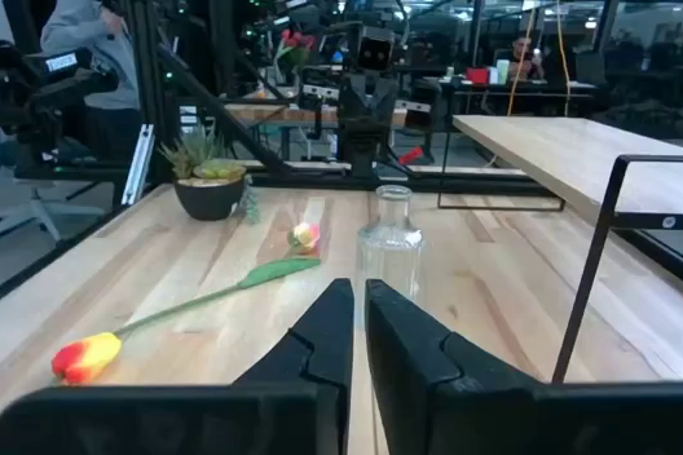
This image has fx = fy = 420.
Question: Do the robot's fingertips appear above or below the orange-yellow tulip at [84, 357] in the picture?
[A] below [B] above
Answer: B

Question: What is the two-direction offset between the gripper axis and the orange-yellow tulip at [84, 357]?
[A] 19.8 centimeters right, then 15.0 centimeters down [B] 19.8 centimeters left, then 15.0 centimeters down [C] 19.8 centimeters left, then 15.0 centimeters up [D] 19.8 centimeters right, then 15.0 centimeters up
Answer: B

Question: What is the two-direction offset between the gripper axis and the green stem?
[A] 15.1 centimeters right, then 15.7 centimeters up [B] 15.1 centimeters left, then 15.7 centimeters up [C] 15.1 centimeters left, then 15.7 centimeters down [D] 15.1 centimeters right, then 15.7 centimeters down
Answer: C

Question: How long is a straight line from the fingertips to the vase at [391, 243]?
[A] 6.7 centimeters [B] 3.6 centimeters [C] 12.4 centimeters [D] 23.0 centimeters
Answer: D

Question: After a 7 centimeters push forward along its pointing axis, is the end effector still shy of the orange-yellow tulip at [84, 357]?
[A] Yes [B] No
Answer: A

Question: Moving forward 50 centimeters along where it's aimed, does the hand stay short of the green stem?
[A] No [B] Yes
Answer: A

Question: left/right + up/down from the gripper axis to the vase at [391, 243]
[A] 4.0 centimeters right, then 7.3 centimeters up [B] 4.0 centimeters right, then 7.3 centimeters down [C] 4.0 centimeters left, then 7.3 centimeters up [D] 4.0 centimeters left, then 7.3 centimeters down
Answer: B

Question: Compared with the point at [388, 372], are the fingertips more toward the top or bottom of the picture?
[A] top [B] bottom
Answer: A

